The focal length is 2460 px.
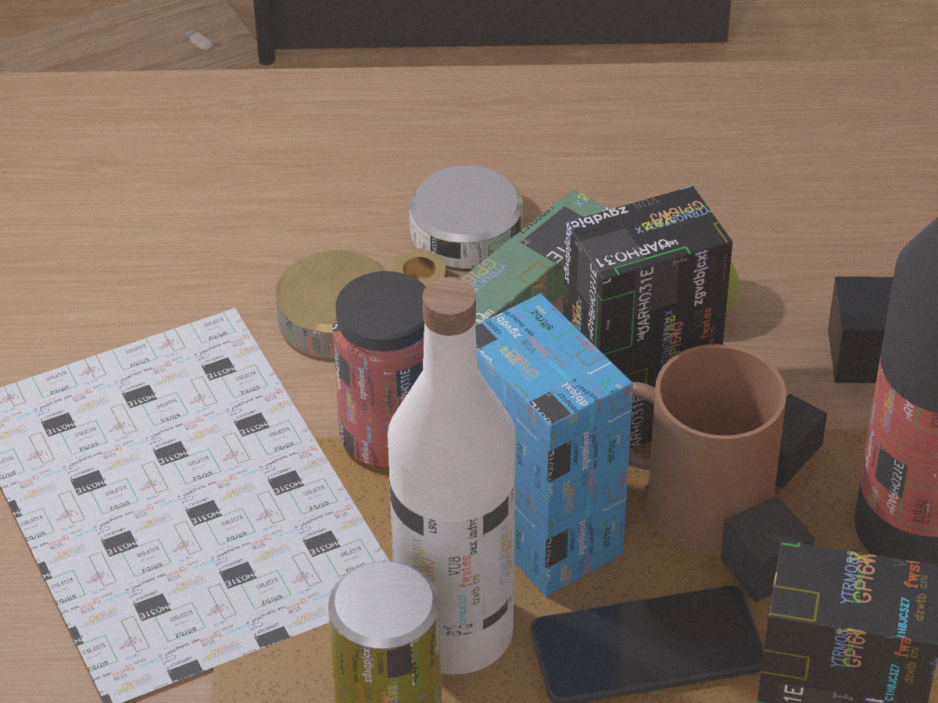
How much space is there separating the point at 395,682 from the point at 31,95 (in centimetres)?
72.4

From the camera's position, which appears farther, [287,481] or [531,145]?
[531,145]

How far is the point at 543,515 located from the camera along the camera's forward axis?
5.122 ft

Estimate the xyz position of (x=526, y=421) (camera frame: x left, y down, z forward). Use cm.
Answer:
(-3.6, 4.3, 152.2)

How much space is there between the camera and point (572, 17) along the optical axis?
10.225 feet

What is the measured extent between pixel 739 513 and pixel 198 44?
1685 mm

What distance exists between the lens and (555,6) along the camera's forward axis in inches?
122.19

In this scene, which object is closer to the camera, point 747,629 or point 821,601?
point 821,601

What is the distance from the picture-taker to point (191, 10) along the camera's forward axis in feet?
10.47

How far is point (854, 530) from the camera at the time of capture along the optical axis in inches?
65.07

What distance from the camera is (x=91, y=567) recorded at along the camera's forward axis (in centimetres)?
163.4

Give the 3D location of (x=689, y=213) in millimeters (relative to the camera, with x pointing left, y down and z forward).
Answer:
(-145, -91, 1617)

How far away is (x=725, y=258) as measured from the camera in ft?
5.27

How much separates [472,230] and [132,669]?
436mm

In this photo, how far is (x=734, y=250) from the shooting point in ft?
6.07

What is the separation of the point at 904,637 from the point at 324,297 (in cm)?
55.7

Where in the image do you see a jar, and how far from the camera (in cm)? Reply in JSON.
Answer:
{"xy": [376, 358], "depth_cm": 161.3}

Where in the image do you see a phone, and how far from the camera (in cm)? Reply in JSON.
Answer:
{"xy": [646, 645], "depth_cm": 157.6}

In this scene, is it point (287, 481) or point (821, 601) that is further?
point (287, 481)
